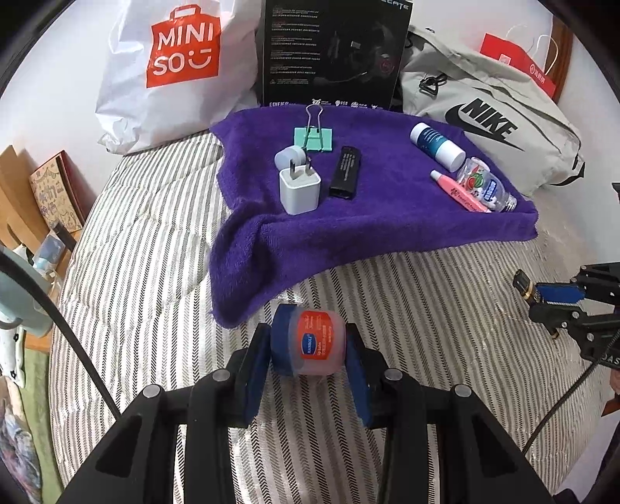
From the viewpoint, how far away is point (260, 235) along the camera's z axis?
130mm

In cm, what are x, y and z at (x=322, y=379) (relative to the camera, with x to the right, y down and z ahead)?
(1.0, 6.3, 12.6)

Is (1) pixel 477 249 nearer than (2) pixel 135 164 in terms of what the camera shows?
Yes

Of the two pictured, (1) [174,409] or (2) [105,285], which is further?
(2) [105,285]

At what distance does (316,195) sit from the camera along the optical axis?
7.00 inches

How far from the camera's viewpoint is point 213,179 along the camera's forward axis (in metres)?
0.214

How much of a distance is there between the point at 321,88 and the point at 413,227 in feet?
0.915

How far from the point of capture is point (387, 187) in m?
0.213

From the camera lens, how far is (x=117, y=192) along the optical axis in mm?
205

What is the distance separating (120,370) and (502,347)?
0.935 feet

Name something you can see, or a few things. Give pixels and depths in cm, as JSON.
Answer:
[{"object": "purple towel", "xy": [368, 217], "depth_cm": 14.4}, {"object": "striped bed", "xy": [155, 233], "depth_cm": 17.6}, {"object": "small lip balm jar", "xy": [310, 343], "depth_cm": 10.4}]

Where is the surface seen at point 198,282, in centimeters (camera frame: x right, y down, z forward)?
(-7.5, 1.0, 15.5)

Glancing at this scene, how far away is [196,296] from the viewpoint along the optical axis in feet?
0.487

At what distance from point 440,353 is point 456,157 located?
0.233 m

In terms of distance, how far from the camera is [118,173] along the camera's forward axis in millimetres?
227

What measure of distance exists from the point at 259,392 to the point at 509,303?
22.0 centimetres

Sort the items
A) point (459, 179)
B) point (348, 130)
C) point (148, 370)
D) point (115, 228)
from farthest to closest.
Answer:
1. point (348, 130)
2. point (459, 179)
3. point (115, 228)
4. point (148, 370)

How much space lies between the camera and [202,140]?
26.1 centimetres
